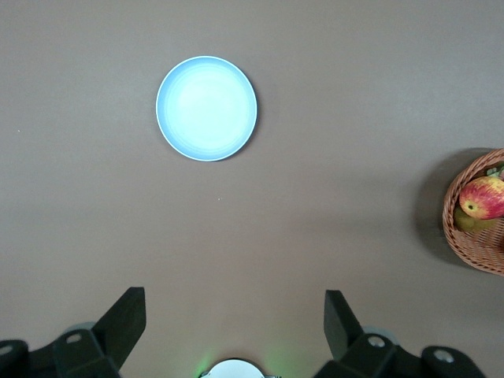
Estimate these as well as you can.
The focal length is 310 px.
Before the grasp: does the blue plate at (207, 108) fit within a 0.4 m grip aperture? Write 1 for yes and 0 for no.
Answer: 1
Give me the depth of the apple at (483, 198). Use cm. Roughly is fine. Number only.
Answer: 50
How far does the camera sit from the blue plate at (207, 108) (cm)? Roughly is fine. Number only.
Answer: 61
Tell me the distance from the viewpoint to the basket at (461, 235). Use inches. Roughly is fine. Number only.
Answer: 24
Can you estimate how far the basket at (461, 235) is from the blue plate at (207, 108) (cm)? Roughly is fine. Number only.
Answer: 56
